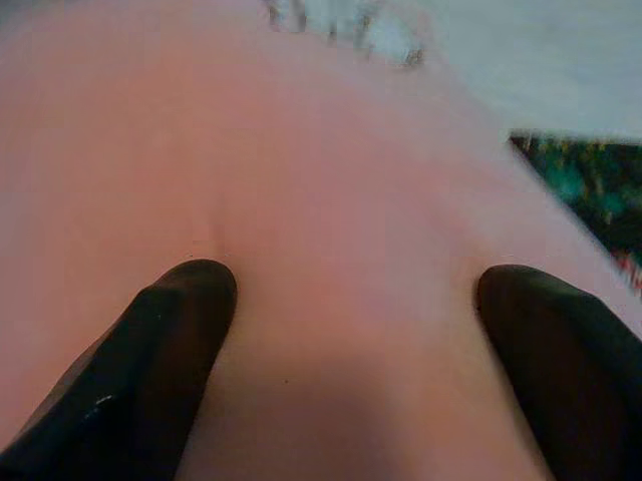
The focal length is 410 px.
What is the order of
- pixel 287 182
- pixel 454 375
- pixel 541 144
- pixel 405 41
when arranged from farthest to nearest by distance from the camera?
pixel 541 144 > pixel 405 41 > pixel 287 182 > pixel 454 375

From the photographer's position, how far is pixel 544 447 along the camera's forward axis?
2.89 inches

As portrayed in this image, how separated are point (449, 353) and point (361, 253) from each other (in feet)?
0.11

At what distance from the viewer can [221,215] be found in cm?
11.3

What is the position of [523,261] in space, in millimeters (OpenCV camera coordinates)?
(55, 5, 113)

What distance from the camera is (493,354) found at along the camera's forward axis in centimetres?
9.3

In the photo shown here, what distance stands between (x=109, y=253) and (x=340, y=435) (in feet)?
0.24

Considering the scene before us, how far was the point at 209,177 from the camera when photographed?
0.12m

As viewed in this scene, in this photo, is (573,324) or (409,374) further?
(409,374)

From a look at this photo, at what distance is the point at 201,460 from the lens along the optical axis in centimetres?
7.9

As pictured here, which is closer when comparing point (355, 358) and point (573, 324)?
point (573, 324)

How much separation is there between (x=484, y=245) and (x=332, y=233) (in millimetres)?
42

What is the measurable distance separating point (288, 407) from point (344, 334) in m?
0.02

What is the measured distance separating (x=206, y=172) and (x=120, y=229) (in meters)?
0.03

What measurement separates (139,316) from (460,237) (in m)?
0.08

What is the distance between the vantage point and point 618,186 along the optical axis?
11.49 inches

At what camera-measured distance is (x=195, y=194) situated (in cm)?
11.5

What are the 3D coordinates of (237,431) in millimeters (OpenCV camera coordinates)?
(-17, 38, 83)

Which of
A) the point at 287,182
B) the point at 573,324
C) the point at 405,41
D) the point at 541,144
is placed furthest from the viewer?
the point at 541,144

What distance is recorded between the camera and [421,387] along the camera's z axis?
0.291 ft

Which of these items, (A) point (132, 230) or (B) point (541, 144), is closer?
(A) point (132, 230)

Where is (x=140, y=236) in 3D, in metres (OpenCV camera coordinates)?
(-0.048, -0.001, 0.109)

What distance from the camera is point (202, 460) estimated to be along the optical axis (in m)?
0.08
